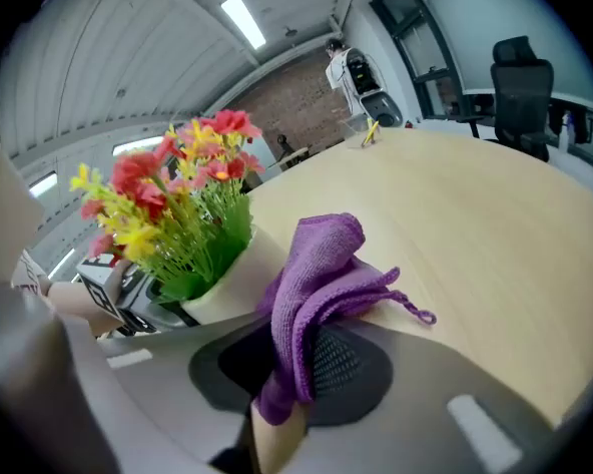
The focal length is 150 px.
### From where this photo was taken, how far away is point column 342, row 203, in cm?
26.5 cm.

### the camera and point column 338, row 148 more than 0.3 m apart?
Yep.

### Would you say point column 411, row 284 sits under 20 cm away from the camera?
Yep.

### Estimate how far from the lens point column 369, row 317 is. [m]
0.123 m.

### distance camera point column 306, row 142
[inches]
125.9 in.

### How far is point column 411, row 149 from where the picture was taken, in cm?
28.6 cm.

